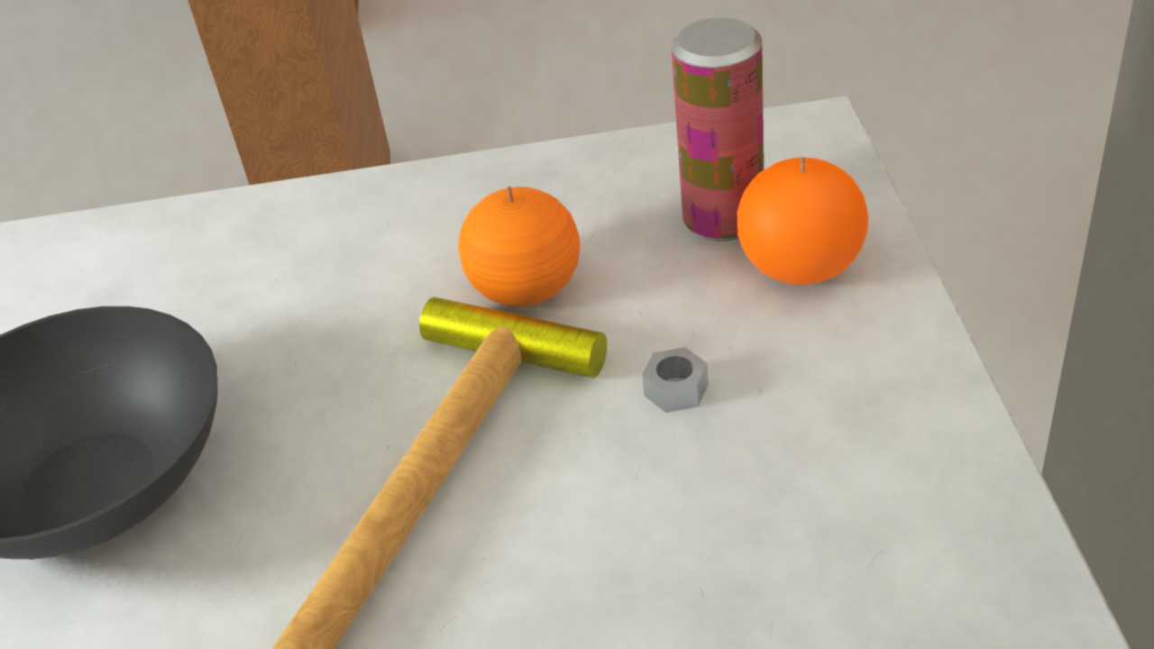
Taking depth into account, the can near <718, 121> and the hammer near <436, 451> are 25.7 centimeters apart.
From pixel <463, 472> to the bowl near <97, 424> it is 22.5 centimeters.
Measured from the camera, the farther of pixel <661, 59> and the hammer near <436, 451> is pixel <661, 59>.
The z-distance from the camera to the bowl near <97, 424> is 75.6 centimeters.
In this image, the depth of pixel <24, 349> is roughly 75.2 centimeters.
Along the viewing axis, pixel <806, 0> lies beyond the nut near <673, 369> by 214.7 centimeters.
Of the two, pixel <1002, 335> and pixel <13, 444>, the farther is pixel <1002, 335>.
The camera is separated from pixel <475, 268> by 76.9 centimeters.
